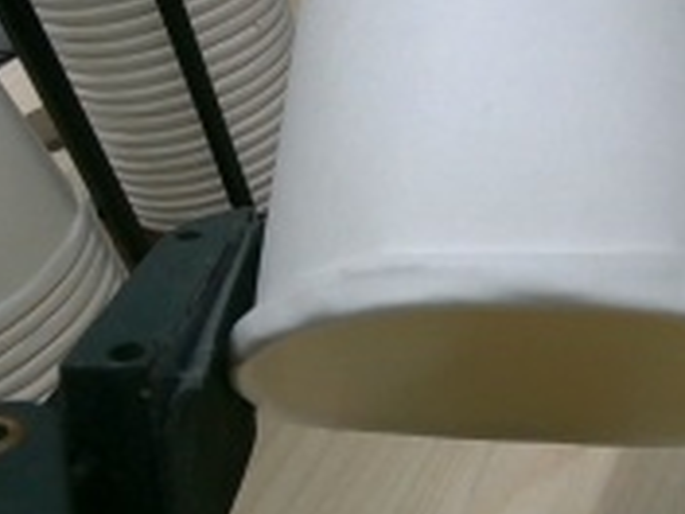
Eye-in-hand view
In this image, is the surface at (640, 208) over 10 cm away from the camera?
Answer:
Nope
